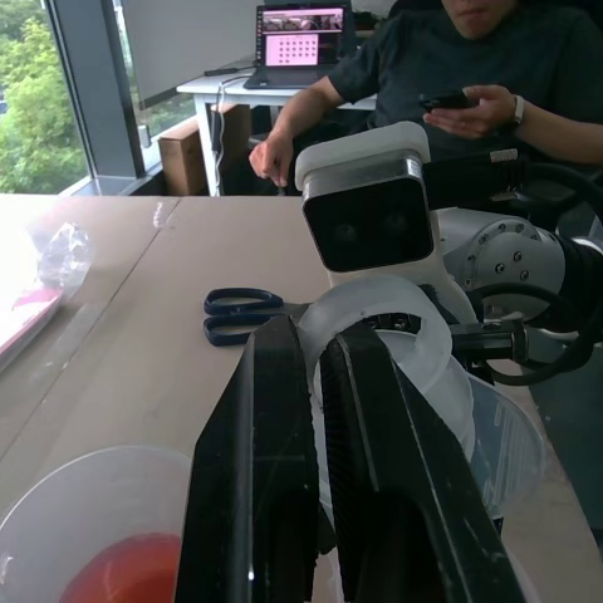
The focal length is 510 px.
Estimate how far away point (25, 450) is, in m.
0.367
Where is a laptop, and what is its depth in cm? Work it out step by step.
Pixel: (300, 43)
Edges: (256, 45), (344, 45)
Apparent size = 344 - 256 = 88 px
Actual size ≈ 22.5 cm
Depth = focal length · actual size / apparent size = 510 · 22.5 / 88 = 130.4 cm
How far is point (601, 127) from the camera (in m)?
0.860
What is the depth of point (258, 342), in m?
0.083
